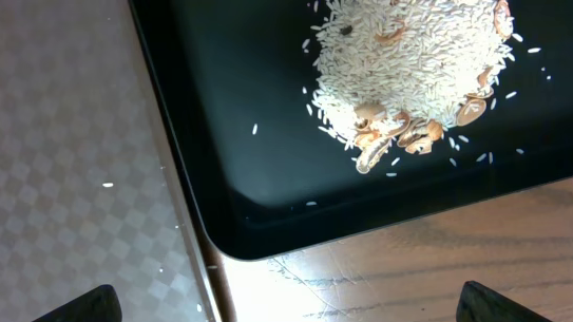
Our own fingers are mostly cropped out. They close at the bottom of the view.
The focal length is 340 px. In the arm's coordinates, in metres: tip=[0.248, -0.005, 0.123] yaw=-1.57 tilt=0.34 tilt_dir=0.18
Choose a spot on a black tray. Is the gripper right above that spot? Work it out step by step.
Black tray: pixel (232, 70)
Spot straight below the gripper: (294, 223)
Gap right in the picture ≈ -0.041 m
Gap up in the picture ≈ 0.097 m
Picture right, in the arm's axes = (cos(yaw), sin(yaw)) = (cos(-1.57), sin(-1.57)) = (0.001, -1.000)
Picture up, in the arm's axes = (-sin(yaw), cos(yaw)) = (1.000, 0.001)
Move = gap right × picture right + gap up × picture up = -0.041 × (0.001, -1.000) + 0.097 × (1.000, 0.001) = (0.097, 0.041) m
Target = tip + move = (0.248, -0.005) + (0.097, 0.041) = (0.345, 0.036) m
Length of the move = √(0.097² + 0.041²) = 0.105 m
Lined up (within 0.02 m)? 0.105 ≥ 0.02, so no
